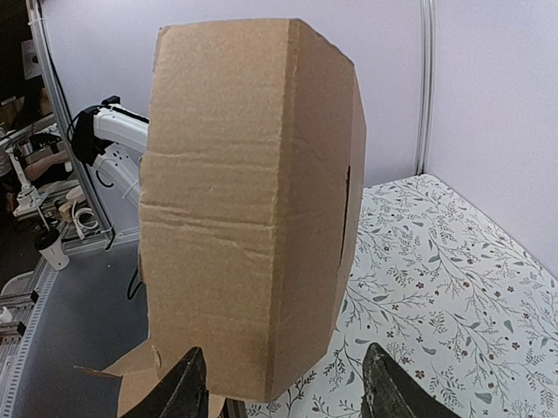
Range to the spot at pixel column 463, row 340? Round it. Tell me briefly.
Roughly 16 inches from the viewpoint.
quick q: the spot at pixel column 150, row 60 under 30 inches from the cam? (yes/no)
yes
How far is the spot at pixel column 421, row 62 from where the picture was taken? Round it. Tell me briefly.
30 inches.
What's the depth of the spot at pixel column 366, row 57 in this frame? Round it. Tell me briefly.
Somewhere near 28 inches.
If I'm looking through this camera, how far away is the spot at pixel column 191, row 96? Round it. Tell me briefly.
Close to 4 inches.
Could you work out the distance between the spot at pixel column 150, row 60 and the spot at pixel column 263, row 82? Round it. Tell me briefly.
Roughly 26 inches.
In this picture, how far from the camera is the spot at pixel column 263, row 82? Round it. Answer in a sentence.
Its depth is about 4 inches.
So how far away from us is the spot at pixel column 524, row 118 in this picture? Round it. Tell me briefly.
Depth: 19 inches.
